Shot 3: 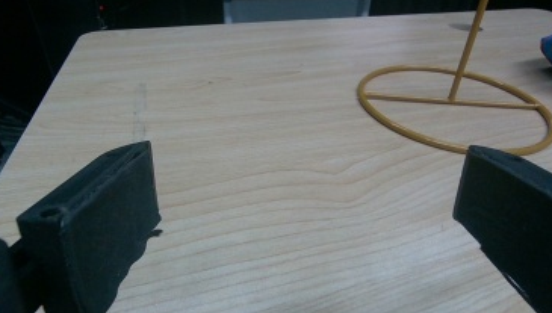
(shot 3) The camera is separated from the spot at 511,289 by 14.7 cm.
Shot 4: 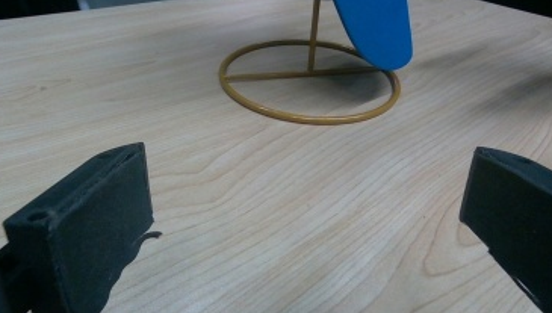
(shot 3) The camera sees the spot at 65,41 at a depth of 114.5 cm.
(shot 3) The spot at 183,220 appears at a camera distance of 17.6 cm.
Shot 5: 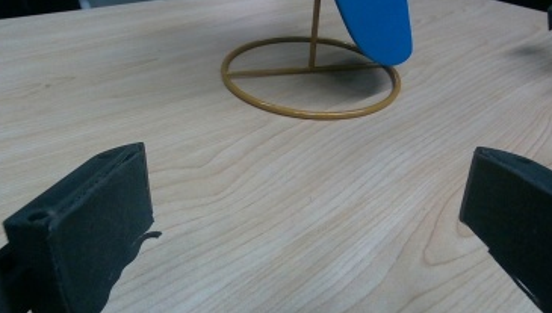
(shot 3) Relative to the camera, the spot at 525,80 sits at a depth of 34.1 cm.
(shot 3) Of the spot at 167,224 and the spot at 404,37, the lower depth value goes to the spot at 167,224.
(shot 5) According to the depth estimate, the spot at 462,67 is 32.4 cm from the camera.
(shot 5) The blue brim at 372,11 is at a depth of 22.5 cm.
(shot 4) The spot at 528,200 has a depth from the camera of 6.5 cm.
